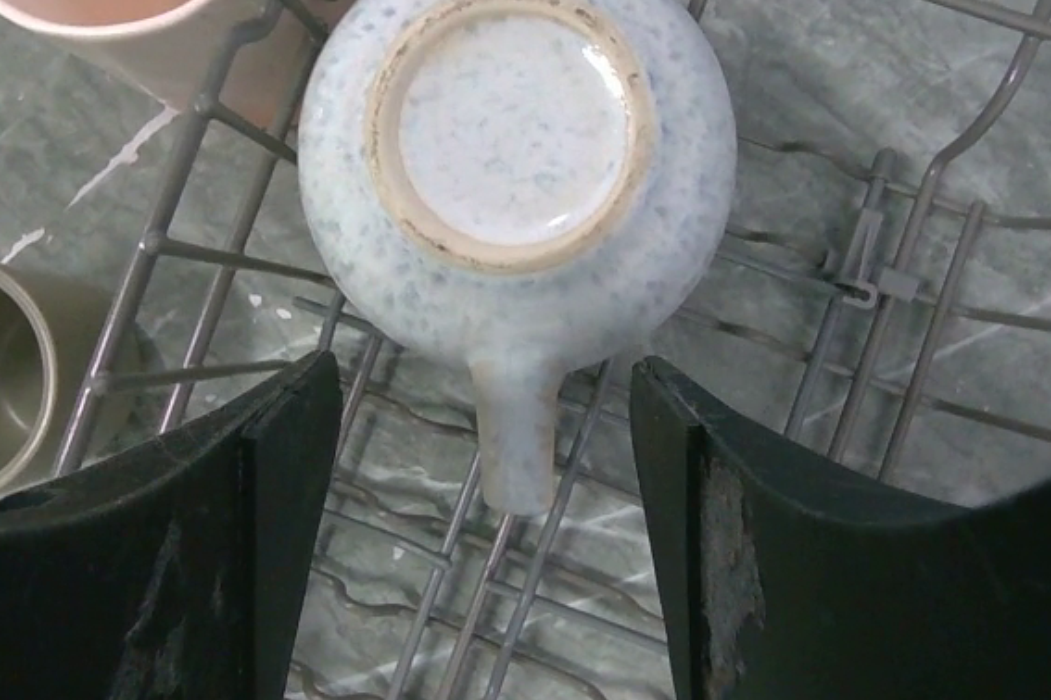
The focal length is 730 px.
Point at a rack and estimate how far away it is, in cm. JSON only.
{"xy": [488, 580], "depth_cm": 22.1}
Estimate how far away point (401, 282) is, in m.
0.140
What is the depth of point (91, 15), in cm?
19.6
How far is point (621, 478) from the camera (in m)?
0.223
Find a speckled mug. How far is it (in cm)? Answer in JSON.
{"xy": [521, 150], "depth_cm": 13.3}
